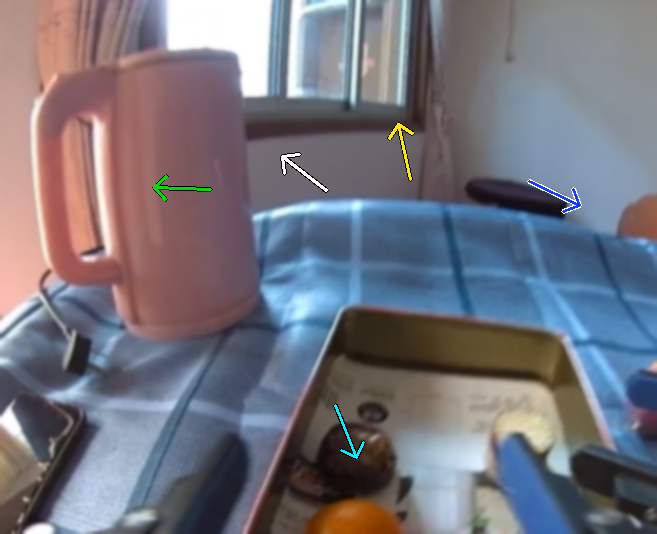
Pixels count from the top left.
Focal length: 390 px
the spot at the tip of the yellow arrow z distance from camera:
206 centimeters
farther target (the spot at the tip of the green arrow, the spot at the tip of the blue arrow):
the spot at the tip of the blue arrow
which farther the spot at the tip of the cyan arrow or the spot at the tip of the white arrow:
the spot at the tip of the white arrow
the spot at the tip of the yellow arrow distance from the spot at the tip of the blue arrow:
128 centimeters
